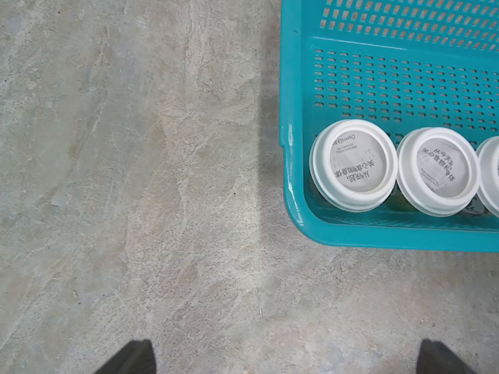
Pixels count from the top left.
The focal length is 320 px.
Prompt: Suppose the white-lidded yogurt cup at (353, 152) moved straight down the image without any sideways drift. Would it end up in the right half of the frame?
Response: yes

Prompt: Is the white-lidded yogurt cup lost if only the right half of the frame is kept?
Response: no

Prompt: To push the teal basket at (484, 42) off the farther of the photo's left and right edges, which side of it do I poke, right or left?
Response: right

